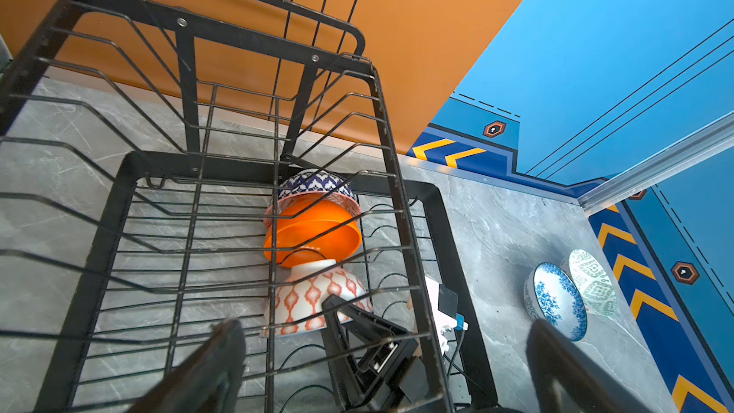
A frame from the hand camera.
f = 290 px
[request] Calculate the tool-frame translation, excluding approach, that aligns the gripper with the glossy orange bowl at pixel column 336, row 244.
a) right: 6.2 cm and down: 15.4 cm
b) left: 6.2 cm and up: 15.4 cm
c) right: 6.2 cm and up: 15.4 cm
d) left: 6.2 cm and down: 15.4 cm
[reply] d)
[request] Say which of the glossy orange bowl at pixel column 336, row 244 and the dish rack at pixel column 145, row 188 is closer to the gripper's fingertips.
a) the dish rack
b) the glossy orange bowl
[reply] b)
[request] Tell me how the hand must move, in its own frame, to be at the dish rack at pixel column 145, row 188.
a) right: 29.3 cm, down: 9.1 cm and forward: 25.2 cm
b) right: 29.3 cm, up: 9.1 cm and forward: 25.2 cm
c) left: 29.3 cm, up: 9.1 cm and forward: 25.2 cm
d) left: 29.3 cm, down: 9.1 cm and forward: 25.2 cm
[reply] d)
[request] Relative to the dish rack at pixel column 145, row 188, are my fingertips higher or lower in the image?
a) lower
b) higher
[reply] a)
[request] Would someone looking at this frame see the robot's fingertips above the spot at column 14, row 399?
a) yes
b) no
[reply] a)
